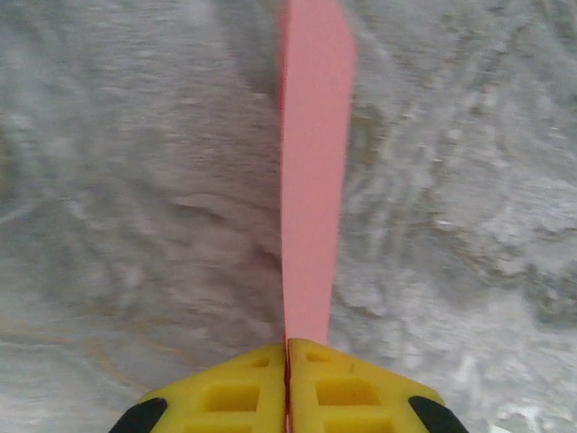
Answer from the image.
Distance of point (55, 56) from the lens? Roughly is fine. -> Approximately 0.12 m
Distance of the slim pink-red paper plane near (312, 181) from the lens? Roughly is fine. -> Approximately 0.17 m
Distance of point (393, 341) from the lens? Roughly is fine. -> Approximately 0.20 m
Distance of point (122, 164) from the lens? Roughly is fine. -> Approximately 0.14 m
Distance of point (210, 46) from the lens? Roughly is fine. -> Approximately 0.15 m
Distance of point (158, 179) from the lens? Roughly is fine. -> Approximately 0.14 m
